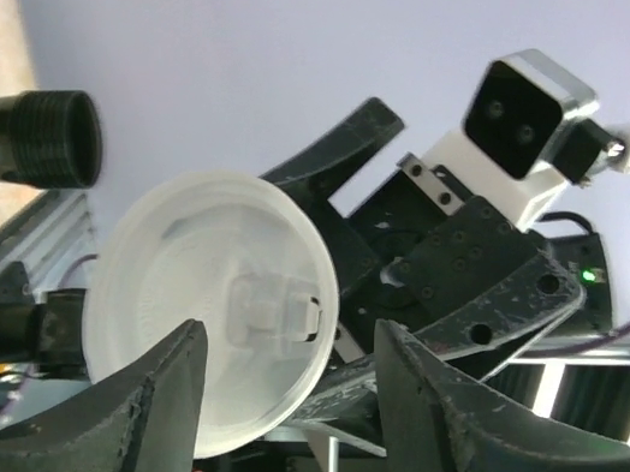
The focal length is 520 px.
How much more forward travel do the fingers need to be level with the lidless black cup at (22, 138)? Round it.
28cm
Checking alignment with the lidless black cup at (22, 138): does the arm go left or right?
left
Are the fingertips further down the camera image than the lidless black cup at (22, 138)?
yes
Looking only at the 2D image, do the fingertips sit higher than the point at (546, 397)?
yes
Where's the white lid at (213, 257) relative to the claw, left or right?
left
